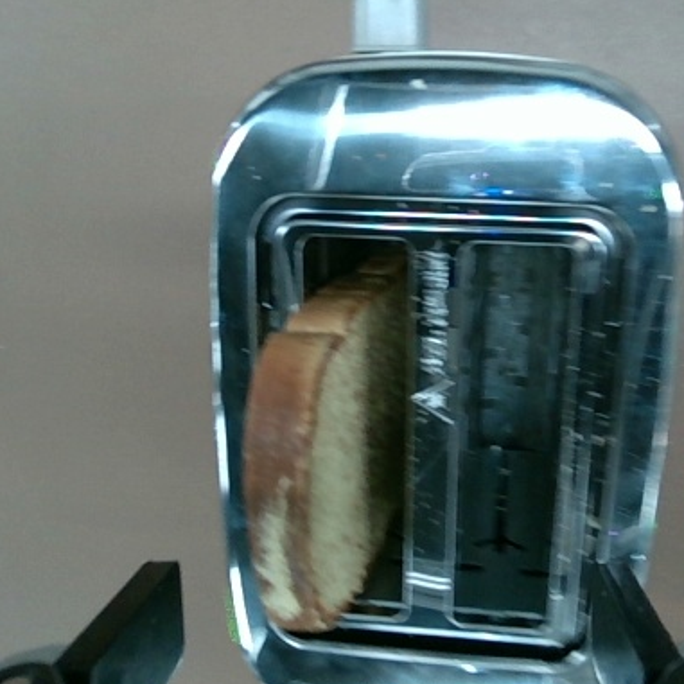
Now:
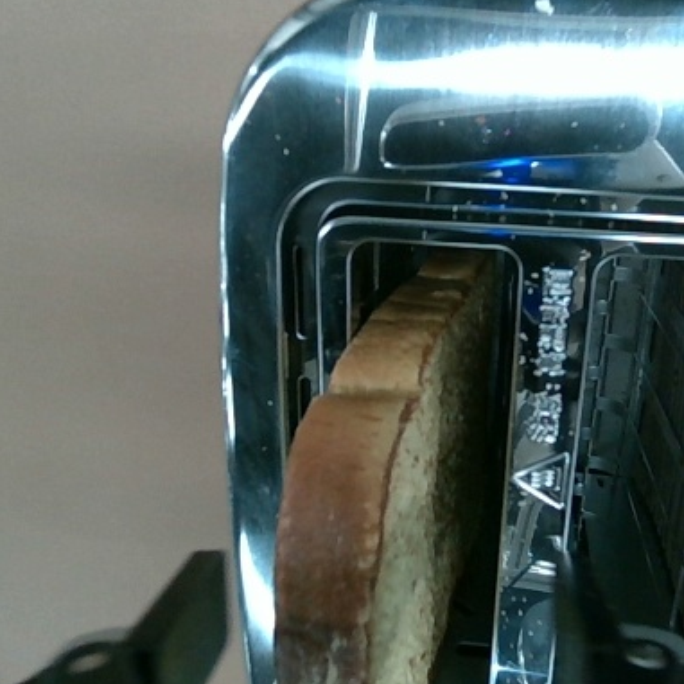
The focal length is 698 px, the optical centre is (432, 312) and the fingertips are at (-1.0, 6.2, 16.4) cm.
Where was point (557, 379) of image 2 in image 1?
[442, 328]
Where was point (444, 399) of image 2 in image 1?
[371, 353]
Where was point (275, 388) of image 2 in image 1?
[249, 339]
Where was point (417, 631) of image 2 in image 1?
[352, 520]
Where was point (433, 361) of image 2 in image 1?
[359, 320]
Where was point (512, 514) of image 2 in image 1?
[417, 429]
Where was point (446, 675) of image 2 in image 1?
[379, 577]
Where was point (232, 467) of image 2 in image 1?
[219, 397]
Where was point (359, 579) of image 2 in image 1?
[298, 438]
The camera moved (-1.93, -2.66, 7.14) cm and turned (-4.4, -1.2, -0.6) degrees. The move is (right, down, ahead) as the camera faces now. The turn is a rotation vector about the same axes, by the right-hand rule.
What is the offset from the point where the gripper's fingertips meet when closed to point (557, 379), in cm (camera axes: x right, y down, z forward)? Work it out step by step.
In image 1: (442, 328)
Lens distortion: small
With the camera's turn undone = (442, 328) rotated by (4.4, 1.2, 0.6) degrees = (457, 275)
Shift in y = 275 - 379 = -104 px
Pixels from centre = 275 - 312 = -37 px
Depth = (focal length × move down - pixels from centre × move ahead) / shift = (698 × (-2.66) - (-37) × 7.14) / (-104) = (-1856.68 - (-264.18)) / (-104) = -1592.5 / (-104) = 15.3 cm
Right of the camera = (x - centre x) × depth / focal length = (557 - 432) × 15.3 / 698 = 2.7 cm
Down from the camera = (y - centre y) × depth / focal length = (379 - 312) × 15.3 / 698 = 1.5 cm
From the fingertips = (right, down, depth) - fingertips = (2.7, 1.5, 15.3) - (-1.0, 6.2, 16.4) = (3.7, -4.7, -1.1) cm
Between the fingers? no
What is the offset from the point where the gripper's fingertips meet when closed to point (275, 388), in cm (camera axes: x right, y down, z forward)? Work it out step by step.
In image 1: (249, 339)
Lens distortion: small
With the camera's turn undone = (249, 339) rotated by (4.4, 1.2, 0.6) degrees = (265, 284)
Shift in y = 284 - 388 = -104 px
Pixels from centre = 284 - 312 = -28 px
Depth = (focal length × move down - pixels from centre × move ahead) / shift = (698 × (-2.66) - (-28) × 7.14) / (-104) = (-1856.68 - (-199.92)) / (-104) = -1656.76 / (-104) = 15.9 cm
Right of the camera = (x - centre x) × depth / focal length = (275 - 432) × 15.9 / 698 = -3.6 cm
Down from the camera = (y - centre y) × depth / focal length = (388 - 312) × 15.9 / 698 = 1.7 cm
From the fingertips = (right, down, depth) - fingertips = (-3.6, 1.7, 15.9) - (-1.0, 6.2, 16.4) = (-2.6, -4.5, -0.5) cm
Between the fingers? no
